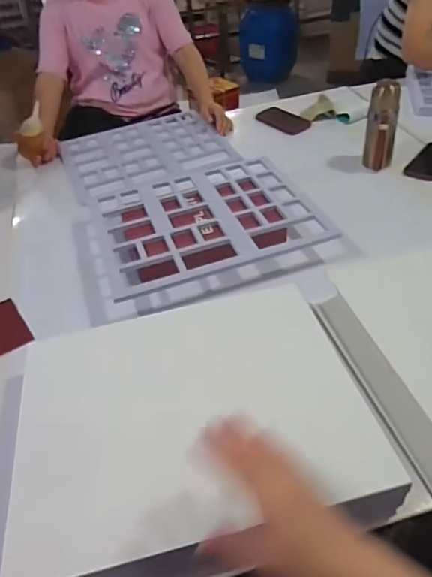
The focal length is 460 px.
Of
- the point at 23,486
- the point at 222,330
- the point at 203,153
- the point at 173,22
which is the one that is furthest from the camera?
the point at 173,22

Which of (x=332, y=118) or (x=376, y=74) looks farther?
(x=376, y=74)

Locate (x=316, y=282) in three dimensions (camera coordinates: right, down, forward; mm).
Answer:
(193, -12, 880)

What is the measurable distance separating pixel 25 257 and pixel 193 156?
0.526 meters

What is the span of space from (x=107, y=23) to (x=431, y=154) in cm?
107.6

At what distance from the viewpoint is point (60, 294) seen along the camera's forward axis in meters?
0.892

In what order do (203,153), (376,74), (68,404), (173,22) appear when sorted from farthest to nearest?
(376,74) > (173,22) > (203,153) > (68,404)

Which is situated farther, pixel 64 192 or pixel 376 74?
pixel 376 74

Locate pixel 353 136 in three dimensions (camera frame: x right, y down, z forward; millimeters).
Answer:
(367, -405, 1225)

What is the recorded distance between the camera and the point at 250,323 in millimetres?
711

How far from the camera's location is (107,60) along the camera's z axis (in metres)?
1.461

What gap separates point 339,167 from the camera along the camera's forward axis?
1.153 meters

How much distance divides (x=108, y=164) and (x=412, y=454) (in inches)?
40.47

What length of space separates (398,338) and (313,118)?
31.74 inches

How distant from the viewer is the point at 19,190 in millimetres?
1219

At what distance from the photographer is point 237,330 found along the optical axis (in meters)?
0.707

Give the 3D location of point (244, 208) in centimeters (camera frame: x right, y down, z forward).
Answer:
(6.0, -16.5, 94.7)

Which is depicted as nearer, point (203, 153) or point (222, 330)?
point (222, 330)

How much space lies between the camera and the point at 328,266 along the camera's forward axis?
88.0 centimetres

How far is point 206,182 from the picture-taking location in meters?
1.030

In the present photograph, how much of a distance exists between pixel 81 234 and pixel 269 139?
0.597 meters

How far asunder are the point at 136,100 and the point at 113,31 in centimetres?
20.6

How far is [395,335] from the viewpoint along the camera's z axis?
780 millimetres
